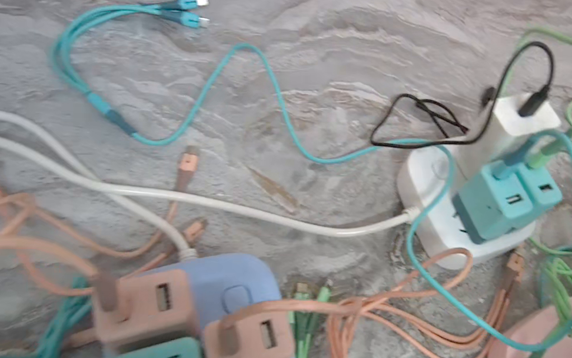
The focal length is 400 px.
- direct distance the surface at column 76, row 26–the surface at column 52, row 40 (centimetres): 2.1
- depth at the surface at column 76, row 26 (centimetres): 36.4
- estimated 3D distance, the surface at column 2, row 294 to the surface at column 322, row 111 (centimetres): 25.6
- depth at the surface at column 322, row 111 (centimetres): 36.1
